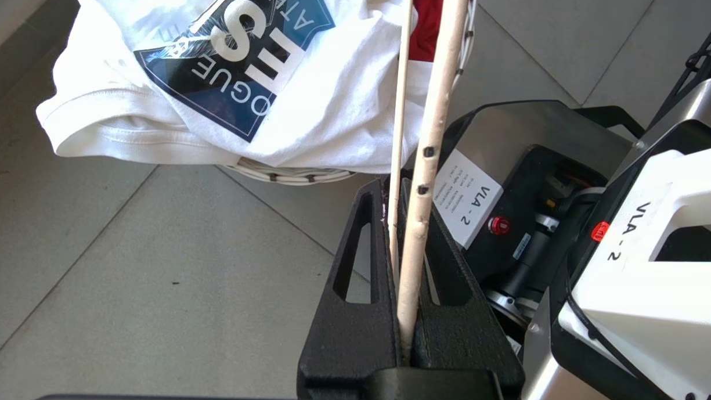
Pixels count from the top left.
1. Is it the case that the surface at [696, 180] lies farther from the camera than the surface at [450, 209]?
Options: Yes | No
No
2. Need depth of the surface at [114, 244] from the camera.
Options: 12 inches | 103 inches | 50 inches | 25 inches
25 inches
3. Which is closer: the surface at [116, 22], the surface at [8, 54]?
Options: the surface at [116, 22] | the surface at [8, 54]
the surface at [116, 22]
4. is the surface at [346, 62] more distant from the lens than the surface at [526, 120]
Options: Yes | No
No
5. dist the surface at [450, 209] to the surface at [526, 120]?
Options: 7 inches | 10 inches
7 inches
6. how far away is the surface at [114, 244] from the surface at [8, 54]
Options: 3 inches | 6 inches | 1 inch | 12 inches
12 inches
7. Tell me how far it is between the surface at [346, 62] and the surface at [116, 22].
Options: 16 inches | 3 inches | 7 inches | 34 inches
7 inches
